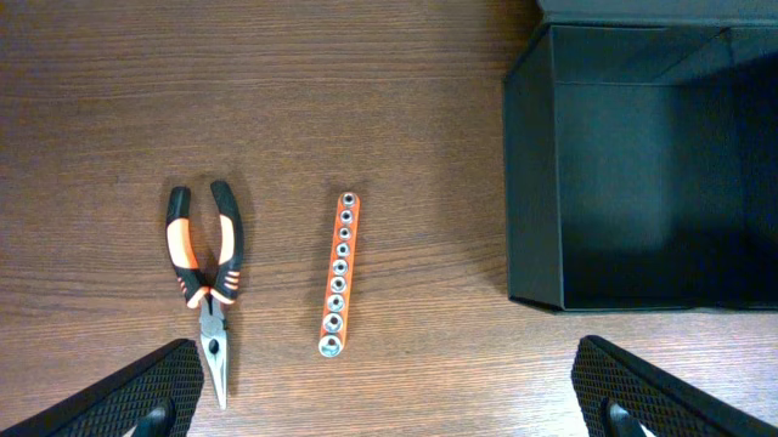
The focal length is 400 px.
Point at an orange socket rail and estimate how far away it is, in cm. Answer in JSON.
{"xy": [347, 219], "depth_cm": 29.9}
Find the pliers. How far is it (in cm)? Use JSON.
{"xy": [209, 296], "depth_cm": 28.7}
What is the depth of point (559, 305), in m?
0.23
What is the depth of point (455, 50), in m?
0.33
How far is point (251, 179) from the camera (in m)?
0.31
